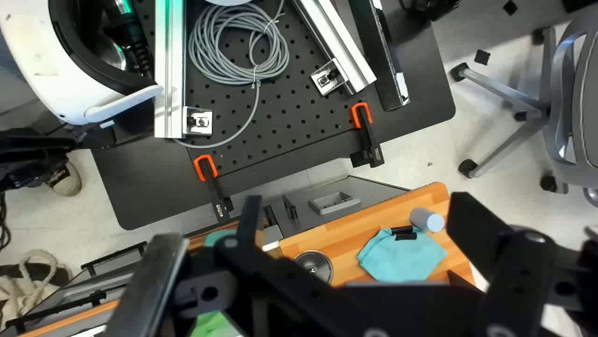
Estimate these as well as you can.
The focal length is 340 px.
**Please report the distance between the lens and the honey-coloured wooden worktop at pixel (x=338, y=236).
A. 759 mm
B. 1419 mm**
A

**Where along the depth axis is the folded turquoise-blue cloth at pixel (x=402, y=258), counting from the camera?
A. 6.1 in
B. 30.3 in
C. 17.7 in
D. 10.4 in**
B

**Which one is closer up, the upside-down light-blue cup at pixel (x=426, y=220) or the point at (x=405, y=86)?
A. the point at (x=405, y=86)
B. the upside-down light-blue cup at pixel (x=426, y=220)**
A

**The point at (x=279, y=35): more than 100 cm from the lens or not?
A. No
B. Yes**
A

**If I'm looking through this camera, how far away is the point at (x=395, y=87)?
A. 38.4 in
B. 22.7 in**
B

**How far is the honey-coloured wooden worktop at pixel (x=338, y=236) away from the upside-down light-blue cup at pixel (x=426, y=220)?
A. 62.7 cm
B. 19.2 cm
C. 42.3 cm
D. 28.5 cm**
B

